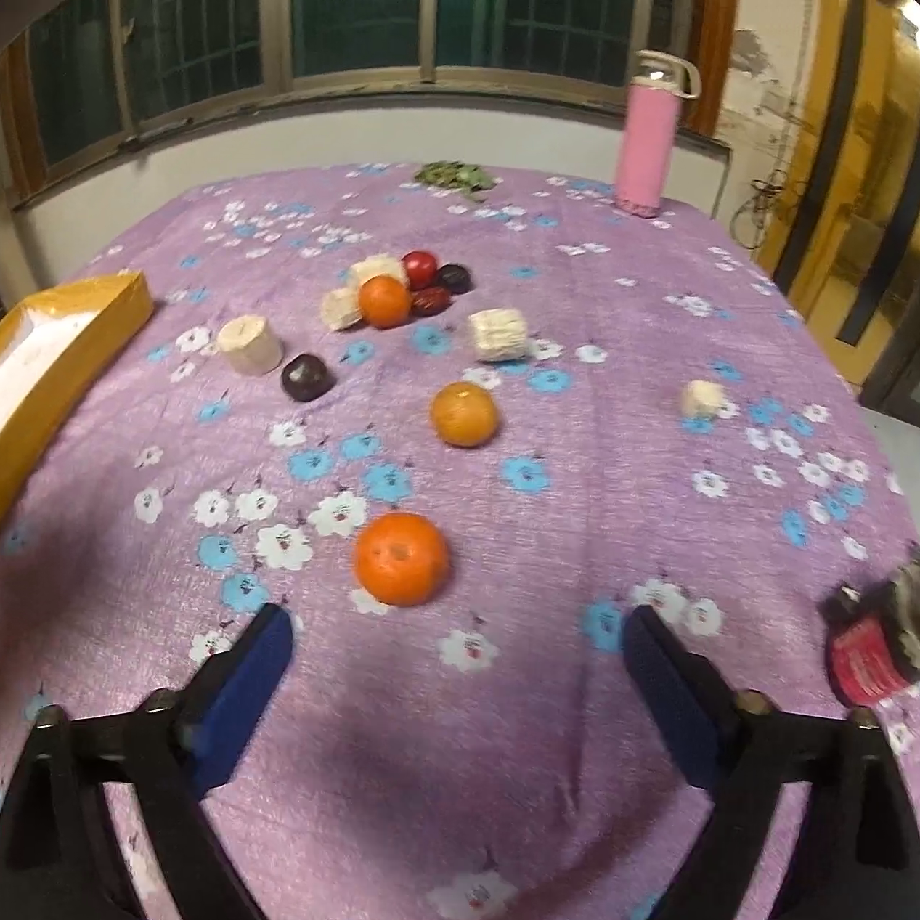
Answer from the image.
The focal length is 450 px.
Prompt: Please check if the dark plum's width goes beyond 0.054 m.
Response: no

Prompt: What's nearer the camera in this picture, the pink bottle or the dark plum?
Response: the dark plum

